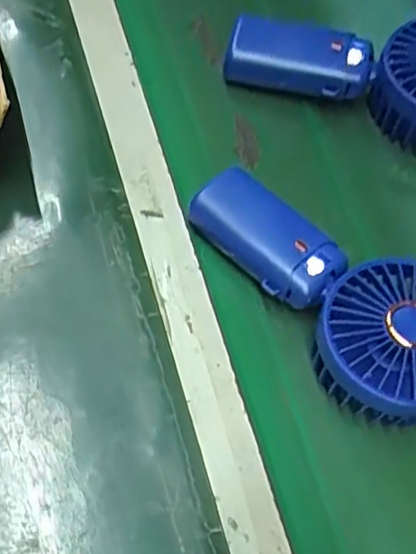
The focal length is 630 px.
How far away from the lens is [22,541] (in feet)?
0.939

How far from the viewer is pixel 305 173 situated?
502 mm

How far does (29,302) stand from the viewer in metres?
0.350

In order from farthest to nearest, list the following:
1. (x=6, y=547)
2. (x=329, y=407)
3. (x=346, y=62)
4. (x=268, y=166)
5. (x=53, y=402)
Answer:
(x=268, y=166), (x=346, y=62), (x=329, y=407), (x=53, y=402), (x=6, y=547)

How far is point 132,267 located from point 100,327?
42 mm

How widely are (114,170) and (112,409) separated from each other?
0.502 feet

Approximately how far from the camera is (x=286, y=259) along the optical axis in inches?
14.52

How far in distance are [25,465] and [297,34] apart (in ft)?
1.086

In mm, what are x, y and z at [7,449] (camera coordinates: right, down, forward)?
(-103, 88, 308)

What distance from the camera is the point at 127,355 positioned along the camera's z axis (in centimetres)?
34.1

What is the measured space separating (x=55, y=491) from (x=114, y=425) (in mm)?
47

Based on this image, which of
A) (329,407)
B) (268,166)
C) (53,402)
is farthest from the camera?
(268,166)

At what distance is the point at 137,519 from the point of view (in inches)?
11.86

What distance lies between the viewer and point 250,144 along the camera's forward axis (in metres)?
0.448

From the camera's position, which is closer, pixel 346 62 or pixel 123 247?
pixel 123 247

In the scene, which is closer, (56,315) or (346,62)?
(56,315)

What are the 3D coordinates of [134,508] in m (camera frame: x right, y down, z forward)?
(-0.036, 0.116, 0.304)

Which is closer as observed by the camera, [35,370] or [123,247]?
[35,370]

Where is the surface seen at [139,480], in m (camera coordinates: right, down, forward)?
(-0.034, 0.103, 0.311)

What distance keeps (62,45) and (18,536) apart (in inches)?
12.64

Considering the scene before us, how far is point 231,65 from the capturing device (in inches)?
17.88

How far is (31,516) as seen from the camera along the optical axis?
29.3 cm

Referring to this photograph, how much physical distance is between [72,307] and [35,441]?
0.079 m
